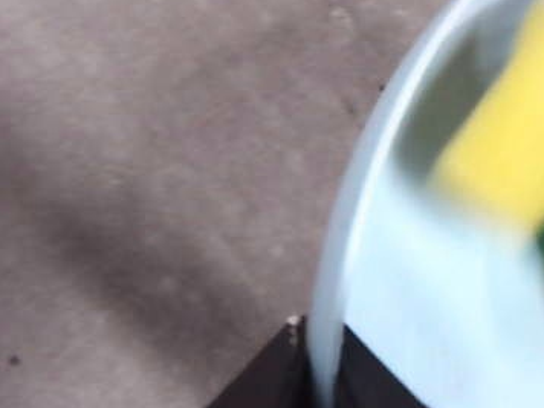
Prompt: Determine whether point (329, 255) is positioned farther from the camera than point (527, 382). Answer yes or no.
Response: No.

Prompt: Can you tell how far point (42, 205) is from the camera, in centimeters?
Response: Approximately 29.6 cm.

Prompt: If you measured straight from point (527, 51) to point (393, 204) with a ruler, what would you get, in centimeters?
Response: Approximately 5.5 cm.

